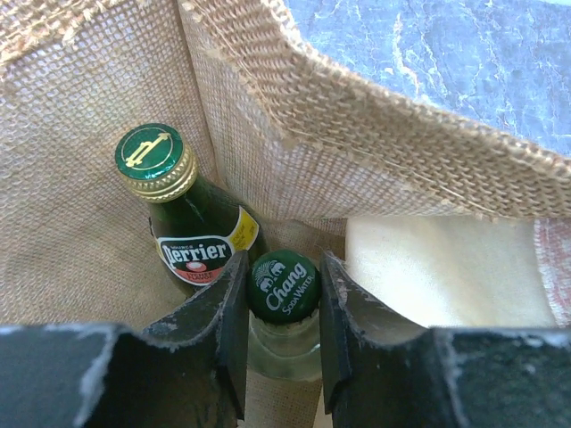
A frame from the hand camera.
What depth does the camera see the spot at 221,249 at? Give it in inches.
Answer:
6.8 inches
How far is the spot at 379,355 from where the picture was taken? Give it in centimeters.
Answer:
4.4 centimeters
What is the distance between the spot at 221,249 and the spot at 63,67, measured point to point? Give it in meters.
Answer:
0.101 meters
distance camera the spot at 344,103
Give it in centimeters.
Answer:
7.0 centimeters
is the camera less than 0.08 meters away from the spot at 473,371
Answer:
Yes
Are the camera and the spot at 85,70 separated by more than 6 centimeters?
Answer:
Yes
